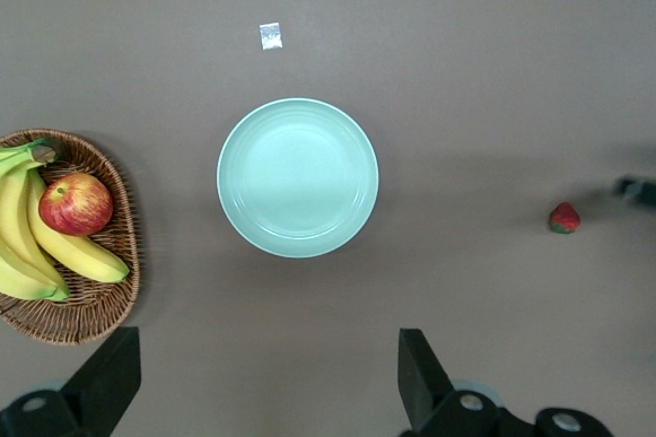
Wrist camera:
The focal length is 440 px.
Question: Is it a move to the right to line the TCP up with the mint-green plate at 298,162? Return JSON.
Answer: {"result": true}

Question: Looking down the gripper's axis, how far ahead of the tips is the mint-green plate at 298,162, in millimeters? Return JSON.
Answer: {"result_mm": 390}

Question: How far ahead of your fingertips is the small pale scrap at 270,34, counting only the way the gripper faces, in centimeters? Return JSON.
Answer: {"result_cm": 38.7}

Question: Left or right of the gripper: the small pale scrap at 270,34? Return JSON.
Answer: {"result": "left"}

